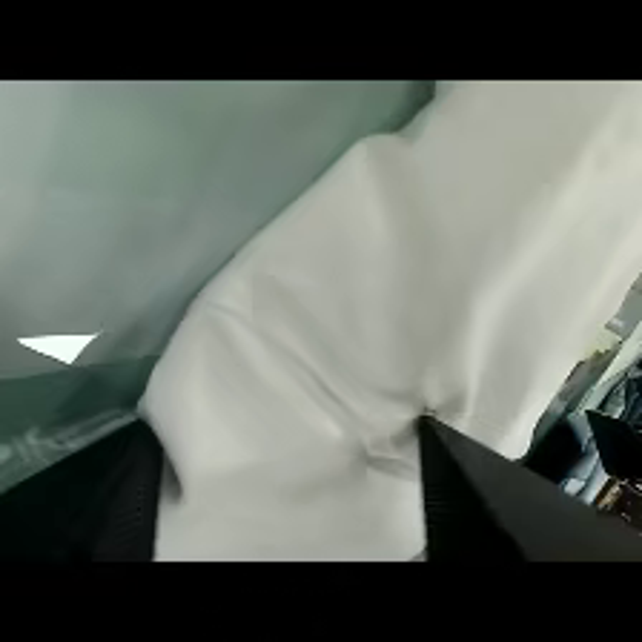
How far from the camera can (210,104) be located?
131mm

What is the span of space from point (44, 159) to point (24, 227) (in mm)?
13

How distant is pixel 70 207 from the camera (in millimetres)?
123

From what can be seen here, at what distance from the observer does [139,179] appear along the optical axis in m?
0.129

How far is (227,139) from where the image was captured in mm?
139

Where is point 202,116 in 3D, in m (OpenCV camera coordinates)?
(-0.019, -0.041, 0.131)

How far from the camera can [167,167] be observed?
0.435 feet

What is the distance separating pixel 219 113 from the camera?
13.4cm

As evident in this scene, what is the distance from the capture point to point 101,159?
0.122 meters

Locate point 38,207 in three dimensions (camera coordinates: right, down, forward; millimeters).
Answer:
(-45, -21, 118)

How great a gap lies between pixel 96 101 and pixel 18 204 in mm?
22

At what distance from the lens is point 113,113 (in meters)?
0.118

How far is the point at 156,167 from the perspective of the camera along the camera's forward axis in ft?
0.428

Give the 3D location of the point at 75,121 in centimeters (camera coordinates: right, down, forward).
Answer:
(-3.7, -3.5, 11.4)
